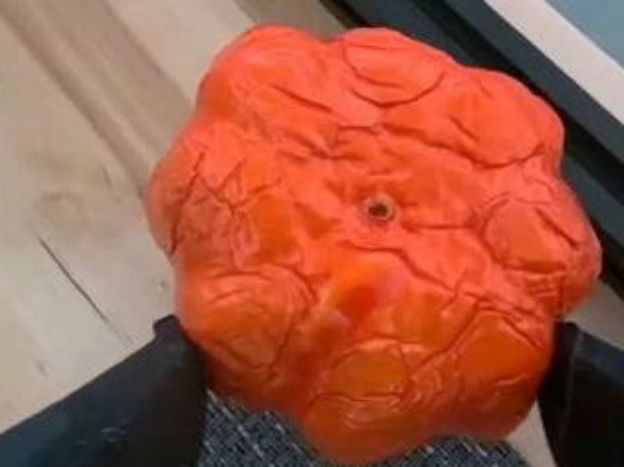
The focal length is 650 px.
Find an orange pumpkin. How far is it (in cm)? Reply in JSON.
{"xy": [373, 236], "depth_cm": 9.3}
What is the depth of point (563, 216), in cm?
9.5
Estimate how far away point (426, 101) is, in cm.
9.9
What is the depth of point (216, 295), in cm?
9.2
